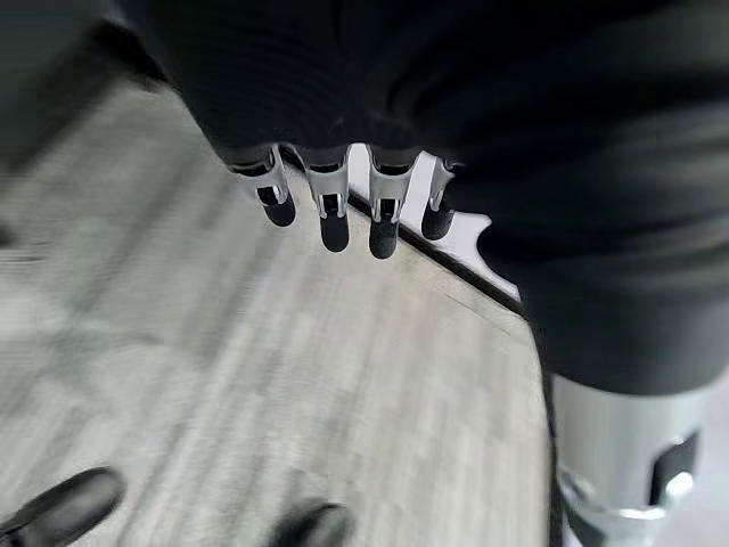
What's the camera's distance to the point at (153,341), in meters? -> Roughly 0.570m.
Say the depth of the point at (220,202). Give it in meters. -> Around 0.693m.
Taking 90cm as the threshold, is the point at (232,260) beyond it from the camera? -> nope
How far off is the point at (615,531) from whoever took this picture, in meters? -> I'd estimate 0.082m.
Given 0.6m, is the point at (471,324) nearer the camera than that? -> nope
